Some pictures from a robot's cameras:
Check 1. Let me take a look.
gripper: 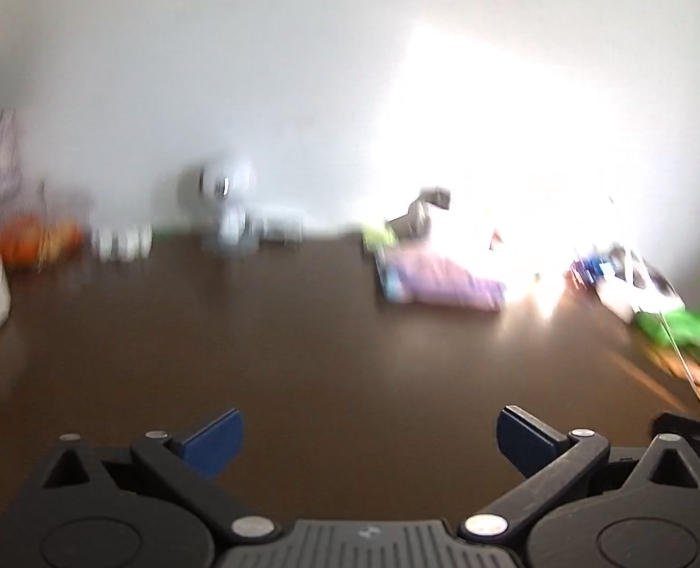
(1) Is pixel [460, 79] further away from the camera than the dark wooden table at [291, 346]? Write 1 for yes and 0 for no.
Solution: 1
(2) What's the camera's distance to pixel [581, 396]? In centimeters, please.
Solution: 29
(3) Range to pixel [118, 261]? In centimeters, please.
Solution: 48
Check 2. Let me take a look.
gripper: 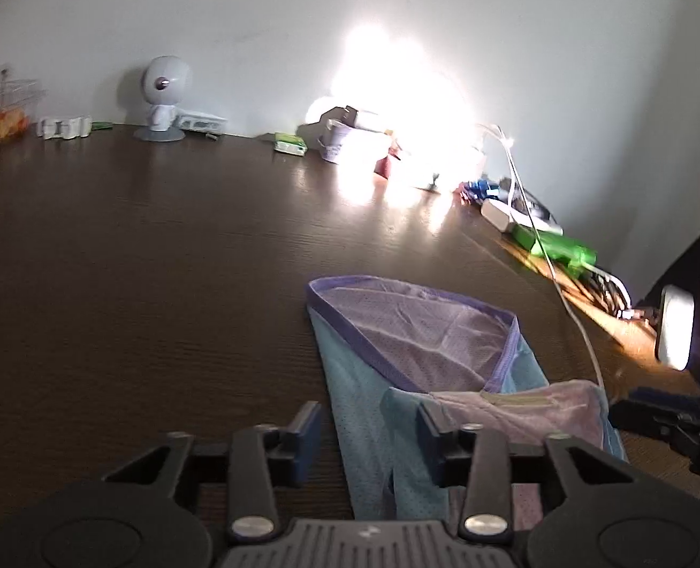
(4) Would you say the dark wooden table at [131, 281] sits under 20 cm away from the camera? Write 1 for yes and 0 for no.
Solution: 0
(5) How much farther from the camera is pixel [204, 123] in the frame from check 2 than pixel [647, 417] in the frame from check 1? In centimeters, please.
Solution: 31
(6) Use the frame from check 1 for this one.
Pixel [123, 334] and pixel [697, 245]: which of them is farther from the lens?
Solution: pixel [697, 245]
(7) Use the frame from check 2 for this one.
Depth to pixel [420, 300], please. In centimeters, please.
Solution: 33
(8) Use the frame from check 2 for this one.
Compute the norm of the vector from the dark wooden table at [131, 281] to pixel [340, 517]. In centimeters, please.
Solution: 21
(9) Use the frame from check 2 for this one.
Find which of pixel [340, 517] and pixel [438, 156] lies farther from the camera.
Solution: pixel [438, 156]
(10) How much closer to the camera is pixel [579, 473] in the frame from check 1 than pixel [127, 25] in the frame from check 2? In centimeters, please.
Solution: 41
